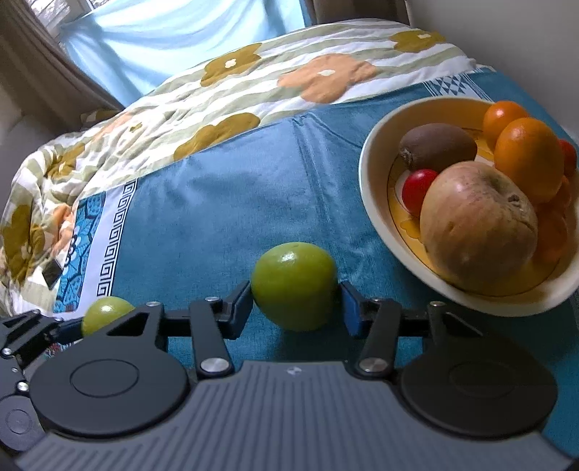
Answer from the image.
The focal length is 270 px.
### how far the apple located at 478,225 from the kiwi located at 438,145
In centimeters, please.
9.5 cm

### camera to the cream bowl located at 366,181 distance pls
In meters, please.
0.175 m

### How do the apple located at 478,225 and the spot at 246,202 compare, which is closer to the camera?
The apple located at 478,225

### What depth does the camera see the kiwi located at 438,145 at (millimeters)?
172 mm

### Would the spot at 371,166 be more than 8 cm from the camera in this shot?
Yes

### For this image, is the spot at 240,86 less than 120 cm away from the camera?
Yes

